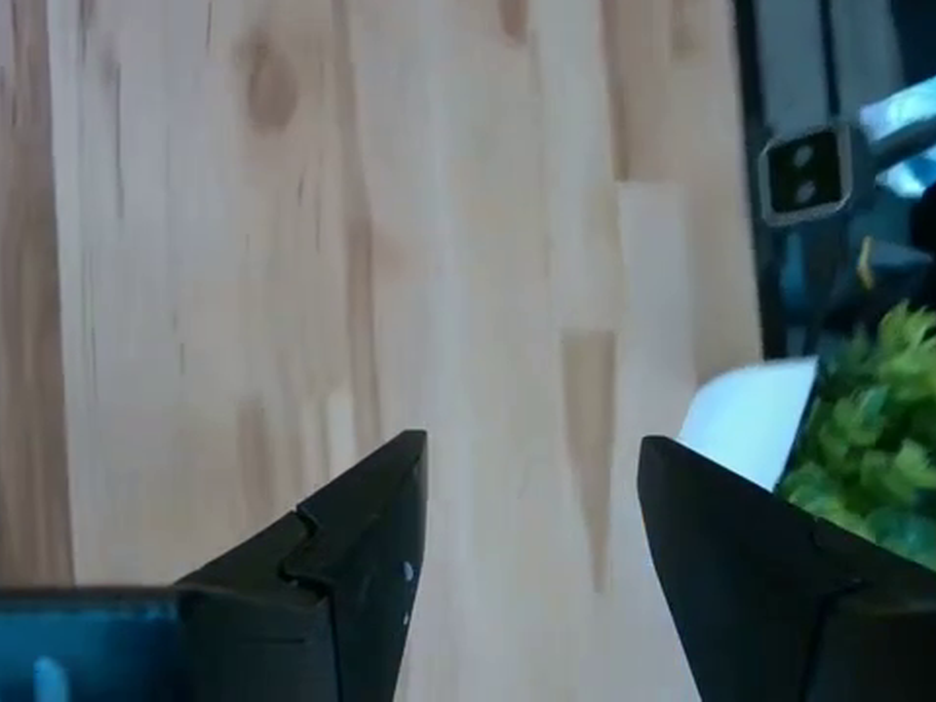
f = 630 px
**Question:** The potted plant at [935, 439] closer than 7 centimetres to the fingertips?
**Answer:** no

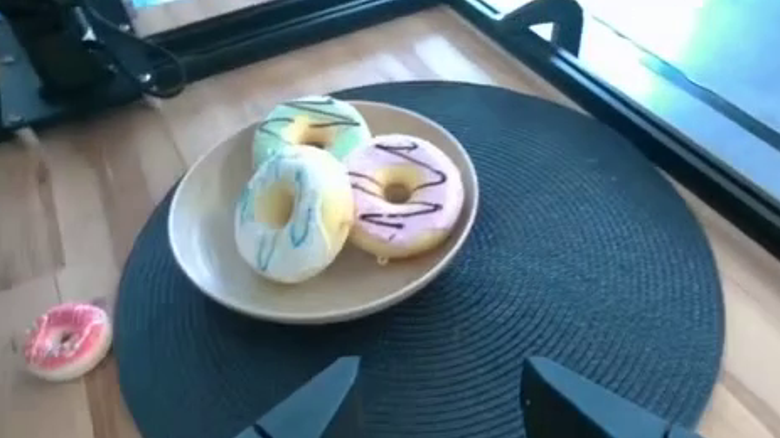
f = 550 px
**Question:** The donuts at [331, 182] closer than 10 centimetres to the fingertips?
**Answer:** no

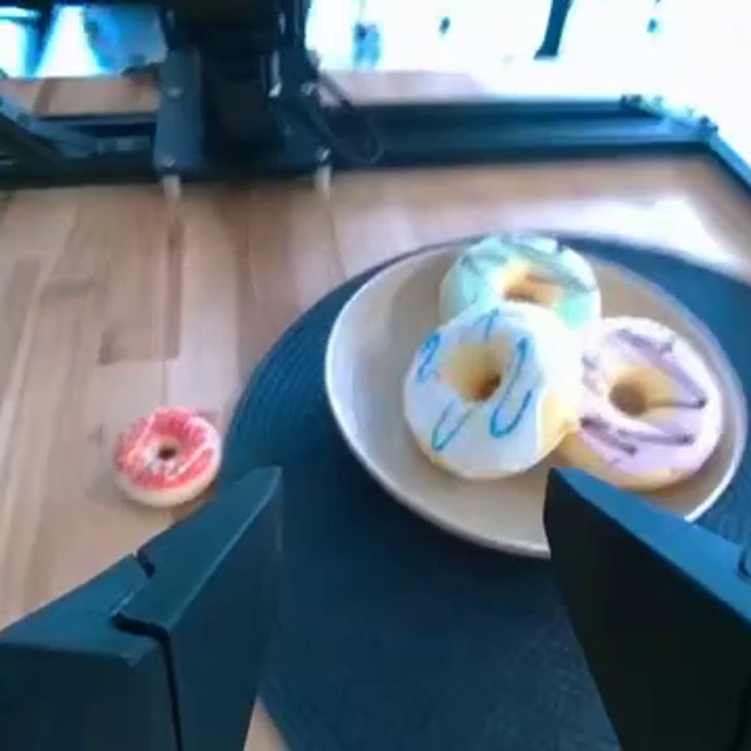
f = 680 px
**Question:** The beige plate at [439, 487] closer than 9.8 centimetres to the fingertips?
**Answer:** no

